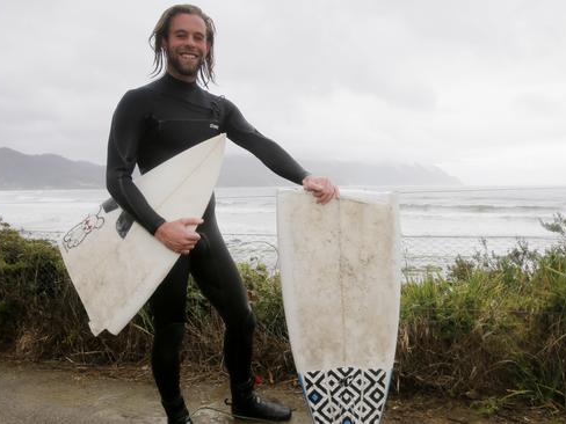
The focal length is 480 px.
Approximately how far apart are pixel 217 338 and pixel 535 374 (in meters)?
1.74

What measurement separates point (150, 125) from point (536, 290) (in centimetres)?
223

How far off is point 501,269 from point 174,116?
9.29ft

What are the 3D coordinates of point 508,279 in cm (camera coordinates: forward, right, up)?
(337, 163, -49)

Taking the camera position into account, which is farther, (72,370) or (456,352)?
(72,370)

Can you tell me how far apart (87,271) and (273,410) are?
3.45 feet

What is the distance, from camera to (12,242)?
150 inches

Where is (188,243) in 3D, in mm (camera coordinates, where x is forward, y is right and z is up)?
(1853, -360, -122)

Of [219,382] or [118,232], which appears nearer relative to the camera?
[118,232]

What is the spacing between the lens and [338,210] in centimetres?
211

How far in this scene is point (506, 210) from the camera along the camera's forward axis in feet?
66.5

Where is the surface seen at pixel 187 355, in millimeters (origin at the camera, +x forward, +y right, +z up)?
(2958, -582, -875)

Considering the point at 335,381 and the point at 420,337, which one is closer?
the point at 335,381

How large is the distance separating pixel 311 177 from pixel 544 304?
4.64 ft

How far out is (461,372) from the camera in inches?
90.9

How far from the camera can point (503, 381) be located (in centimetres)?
228

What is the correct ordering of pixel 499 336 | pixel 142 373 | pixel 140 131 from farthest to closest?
pixel 142 373 > pixel 499 336 > pixel 140 131

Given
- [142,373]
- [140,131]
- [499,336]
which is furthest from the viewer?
[142,373]

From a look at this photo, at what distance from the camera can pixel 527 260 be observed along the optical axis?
4.26m

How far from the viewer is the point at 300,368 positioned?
6.96 ft

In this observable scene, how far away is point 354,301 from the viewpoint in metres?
2.09

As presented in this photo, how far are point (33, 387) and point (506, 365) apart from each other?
2.54 m

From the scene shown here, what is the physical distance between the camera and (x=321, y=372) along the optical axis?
6.85 ft
